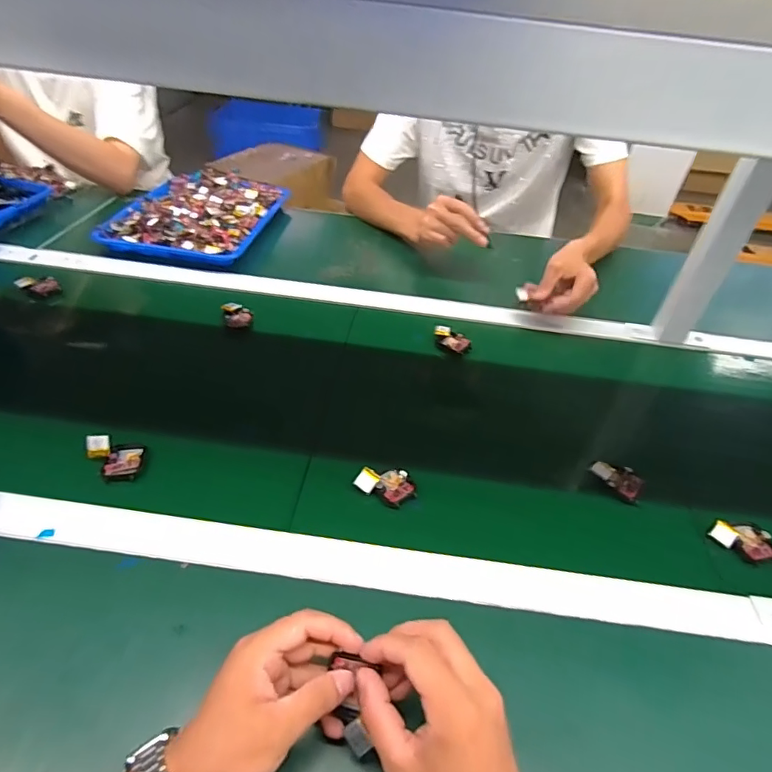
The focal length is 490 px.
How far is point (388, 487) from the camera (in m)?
0.492
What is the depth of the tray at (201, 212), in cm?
89.2
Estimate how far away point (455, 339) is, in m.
0.692
